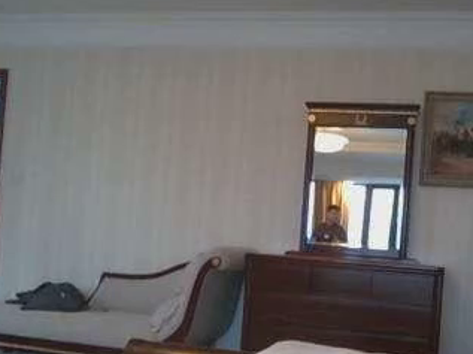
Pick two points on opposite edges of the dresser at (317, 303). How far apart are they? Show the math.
Physical size ≈ 110.3 cm
Endpoints: (245, 300), (440, 310)
Apparent size = √((440 − 245)² + (310 − 300)²) = 195 px
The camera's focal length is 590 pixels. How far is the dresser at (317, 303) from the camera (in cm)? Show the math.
Distance from the camera = focal length × physical size / apparent size = 590 × 110.3 / 195 = 333.7 cm
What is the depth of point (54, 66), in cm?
413.0
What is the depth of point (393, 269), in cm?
323.9
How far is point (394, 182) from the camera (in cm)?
366.6
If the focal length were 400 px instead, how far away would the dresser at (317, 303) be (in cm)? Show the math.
Distance from the camera = focal length × physical size / apparent size = 400 × 110.3 / 195 = 226.3 cm
